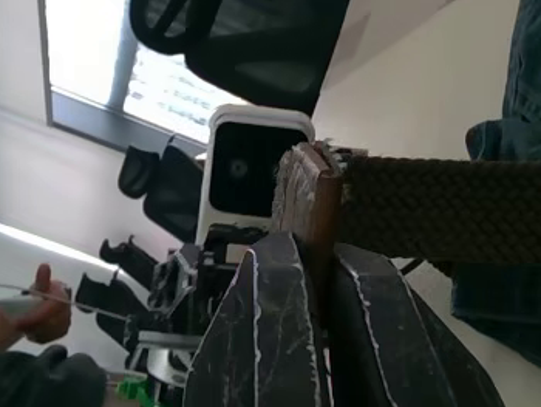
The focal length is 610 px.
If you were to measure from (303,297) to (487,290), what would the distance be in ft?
0.70

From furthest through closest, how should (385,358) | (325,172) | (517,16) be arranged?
(517,16), (325,172), (385,358)

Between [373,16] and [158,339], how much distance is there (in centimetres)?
56.7

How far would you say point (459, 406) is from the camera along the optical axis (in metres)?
0.06

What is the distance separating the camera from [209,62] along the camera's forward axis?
1.27 m

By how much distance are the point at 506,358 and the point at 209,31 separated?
1.05 metres

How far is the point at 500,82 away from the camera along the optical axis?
0.36 m

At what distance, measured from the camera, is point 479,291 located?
269mm

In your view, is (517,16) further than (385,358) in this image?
Yes

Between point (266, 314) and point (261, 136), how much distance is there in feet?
0.59

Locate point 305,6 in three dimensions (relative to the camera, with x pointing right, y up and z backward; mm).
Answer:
(63, 347, -1060)

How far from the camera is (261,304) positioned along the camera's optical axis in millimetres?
72

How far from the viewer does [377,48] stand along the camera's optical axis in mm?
641

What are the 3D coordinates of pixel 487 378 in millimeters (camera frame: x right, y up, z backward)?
(24, -19, -66)

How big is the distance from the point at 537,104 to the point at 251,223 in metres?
0.17

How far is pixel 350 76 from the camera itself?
71.1cm

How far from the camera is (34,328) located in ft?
3.22

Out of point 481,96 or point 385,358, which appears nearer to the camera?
point 385,358

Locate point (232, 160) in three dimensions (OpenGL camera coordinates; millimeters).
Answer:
(-15, 18, -248)

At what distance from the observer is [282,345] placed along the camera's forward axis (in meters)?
0.07

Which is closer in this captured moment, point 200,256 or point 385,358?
point 385,358

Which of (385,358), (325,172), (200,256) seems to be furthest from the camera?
(200,256)

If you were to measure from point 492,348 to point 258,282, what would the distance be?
0.23 meters
